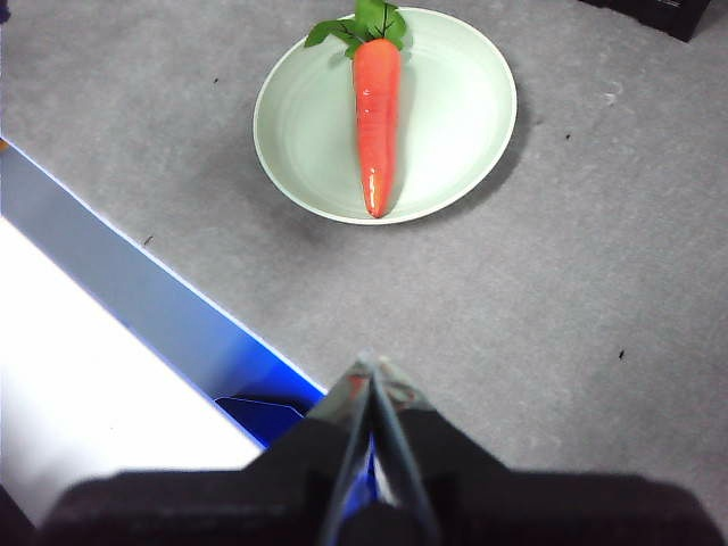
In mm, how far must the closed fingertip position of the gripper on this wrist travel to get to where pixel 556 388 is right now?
221

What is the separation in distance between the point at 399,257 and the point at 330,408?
27.0cm

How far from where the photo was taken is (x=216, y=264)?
1.259 ft

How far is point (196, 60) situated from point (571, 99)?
323 millimetres

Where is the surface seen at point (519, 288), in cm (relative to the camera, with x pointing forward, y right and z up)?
(34.5, 9.8, -1.1)

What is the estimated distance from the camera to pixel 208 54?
465 mm

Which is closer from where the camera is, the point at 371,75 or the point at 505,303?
the point at 505,303

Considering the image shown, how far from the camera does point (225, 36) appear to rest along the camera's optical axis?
0.470 meters

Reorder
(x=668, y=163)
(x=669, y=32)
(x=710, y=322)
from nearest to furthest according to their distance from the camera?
1. (x=710, y=322)
2. (x=668, y=163)
3. (x=669, y=32)

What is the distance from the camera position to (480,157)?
0.372 meters

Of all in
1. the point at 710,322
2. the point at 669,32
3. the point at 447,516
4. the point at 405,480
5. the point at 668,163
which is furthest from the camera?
the point at 669,32

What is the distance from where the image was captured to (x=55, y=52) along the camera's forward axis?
19.42 inches

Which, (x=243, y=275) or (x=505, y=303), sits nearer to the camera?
(x=505, y=303)

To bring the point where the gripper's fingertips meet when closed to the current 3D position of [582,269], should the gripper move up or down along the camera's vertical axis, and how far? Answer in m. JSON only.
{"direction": "up", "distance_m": 0.027}

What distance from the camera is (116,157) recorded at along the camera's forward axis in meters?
0.434

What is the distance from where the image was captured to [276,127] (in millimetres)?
419

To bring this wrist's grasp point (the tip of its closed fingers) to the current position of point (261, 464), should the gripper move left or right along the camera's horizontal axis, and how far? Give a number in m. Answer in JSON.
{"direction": "left", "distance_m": 0.017}

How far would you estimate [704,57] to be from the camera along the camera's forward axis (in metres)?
0.389

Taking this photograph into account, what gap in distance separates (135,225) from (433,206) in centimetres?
23.5

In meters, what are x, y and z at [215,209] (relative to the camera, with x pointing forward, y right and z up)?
(0.402, -0.123, 0.048)

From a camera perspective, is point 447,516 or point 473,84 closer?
point 447,516

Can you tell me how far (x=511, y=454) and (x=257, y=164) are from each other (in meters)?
0.283

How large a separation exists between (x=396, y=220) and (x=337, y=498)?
286 mm

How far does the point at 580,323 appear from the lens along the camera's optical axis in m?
0.330

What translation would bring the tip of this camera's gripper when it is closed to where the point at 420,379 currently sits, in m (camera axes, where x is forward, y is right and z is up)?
(0.198, 0.031, -0.044)

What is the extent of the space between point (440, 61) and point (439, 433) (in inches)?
15.11

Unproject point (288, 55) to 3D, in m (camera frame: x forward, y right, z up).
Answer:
(0.411, -0.068, 0.173)
